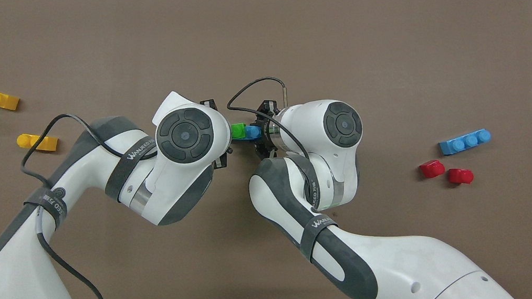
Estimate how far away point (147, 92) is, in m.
0.875
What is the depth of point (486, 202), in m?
0.841
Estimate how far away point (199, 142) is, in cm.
43.9
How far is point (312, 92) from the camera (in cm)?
86.6
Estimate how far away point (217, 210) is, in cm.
83.8
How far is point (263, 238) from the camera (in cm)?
83.1
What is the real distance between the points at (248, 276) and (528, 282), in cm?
63.2
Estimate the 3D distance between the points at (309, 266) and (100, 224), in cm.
48.4
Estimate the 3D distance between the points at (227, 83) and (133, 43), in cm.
25.0
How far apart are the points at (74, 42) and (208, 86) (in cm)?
34.6
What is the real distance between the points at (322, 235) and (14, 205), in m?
0.763
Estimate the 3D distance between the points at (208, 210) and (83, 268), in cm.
31.0
